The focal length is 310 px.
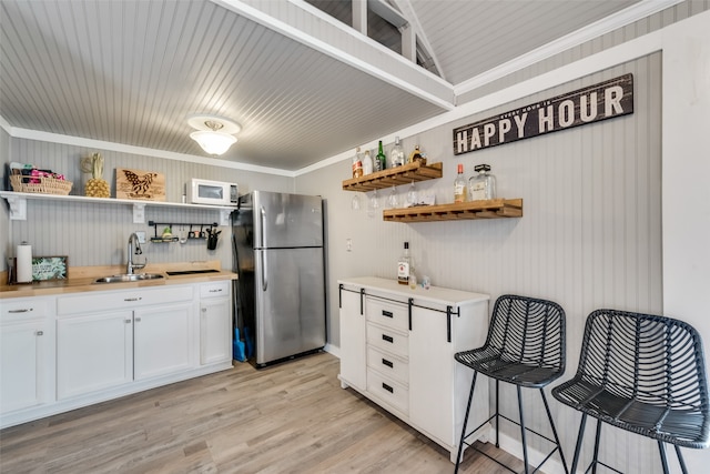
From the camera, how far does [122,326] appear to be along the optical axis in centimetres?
257

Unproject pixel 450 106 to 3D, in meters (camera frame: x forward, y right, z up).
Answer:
(2.21, 0.68, 0.93)

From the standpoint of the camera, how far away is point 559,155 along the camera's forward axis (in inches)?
68.1

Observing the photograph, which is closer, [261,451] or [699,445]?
[699,445]

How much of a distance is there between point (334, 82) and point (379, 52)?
31cm

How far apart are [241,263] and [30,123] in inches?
82.0

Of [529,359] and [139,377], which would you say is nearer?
[529,359]

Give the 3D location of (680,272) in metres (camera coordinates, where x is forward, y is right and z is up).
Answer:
(1.32, 1.38, -0.15)

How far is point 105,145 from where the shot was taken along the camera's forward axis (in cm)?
302

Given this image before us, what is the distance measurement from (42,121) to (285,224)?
83.4 inches

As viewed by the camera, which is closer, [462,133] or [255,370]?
[462,133]

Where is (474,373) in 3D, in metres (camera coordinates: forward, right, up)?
(1.80, 0.69, -0.79)

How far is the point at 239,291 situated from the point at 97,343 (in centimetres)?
133

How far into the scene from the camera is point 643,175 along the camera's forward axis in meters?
1.45

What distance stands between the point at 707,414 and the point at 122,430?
317 centimetres

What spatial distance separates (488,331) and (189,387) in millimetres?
2564

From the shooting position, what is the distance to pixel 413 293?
2107 mm

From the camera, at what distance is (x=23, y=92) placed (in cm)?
202

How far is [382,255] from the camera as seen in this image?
116 inches

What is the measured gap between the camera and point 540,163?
1810mm

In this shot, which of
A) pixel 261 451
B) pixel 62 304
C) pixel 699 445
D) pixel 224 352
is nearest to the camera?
pixel 699 445

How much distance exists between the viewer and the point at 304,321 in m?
3.43

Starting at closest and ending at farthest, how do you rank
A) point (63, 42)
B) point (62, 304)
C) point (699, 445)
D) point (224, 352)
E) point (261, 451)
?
point (699, 445) < point (63, 42) < point (261, 451) < point (62, 304) < point (224, 352)
